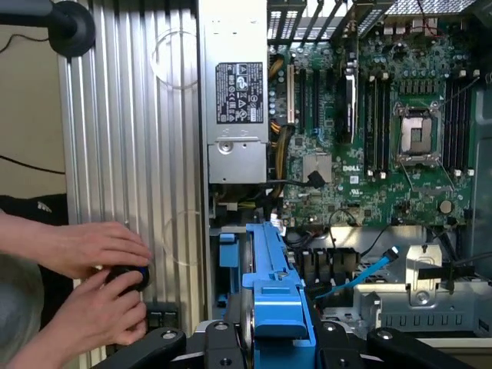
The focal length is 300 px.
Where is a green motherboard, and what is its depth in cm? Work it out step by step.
Position in the image: (416, 77)
Endpoints: (377, 29), (382, 225)
Size in pixels = √((382 − 377)² + (225 − 29)²) = 196 px
Real size ≈ 30.0 cm
Distance = focal length × real size ÷ size in pixels = 300 × 30.0 ÷ 196 = 45.9 cm
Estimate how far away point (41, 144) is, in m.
1.381
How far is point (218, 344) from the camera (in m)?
0.096
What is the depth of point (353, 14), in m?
0.374
